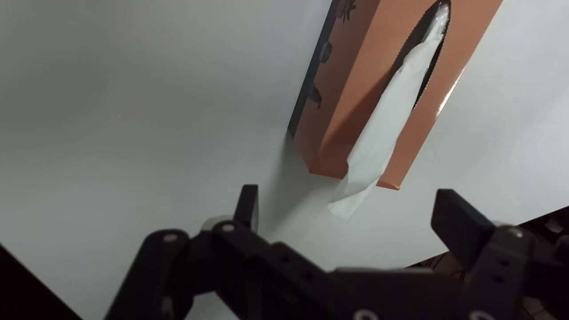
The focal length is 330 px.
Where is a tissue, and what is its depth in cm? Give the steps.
Location: (387, 124)
Endpoints: (377, 103), (407, 119)
Apparent size = √((407 − 377)² + (119 − 103)²) = 34 px
Physical size ≈ 2.9 cm
Depth = focal length × physical size ÷ apparent size = 330 × 2.9 ÷ 34 = 28.1 cm
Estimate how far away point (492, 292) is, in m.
0.079
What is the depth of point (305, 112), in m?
0.393
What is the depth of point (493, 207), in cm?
61.5
